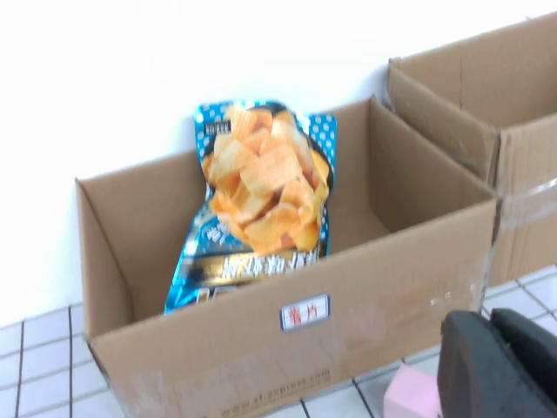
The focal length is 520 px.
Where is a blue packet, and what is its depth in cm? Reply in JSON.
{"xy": [267, 157], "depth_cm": 47.7}
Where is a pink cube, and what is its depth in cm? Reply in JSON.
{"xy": [412, 394], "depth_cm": 40.7}
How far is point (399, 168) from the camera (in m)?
0.522
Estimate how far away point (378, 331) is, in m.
0.423
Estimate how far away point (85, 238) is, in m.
0.411
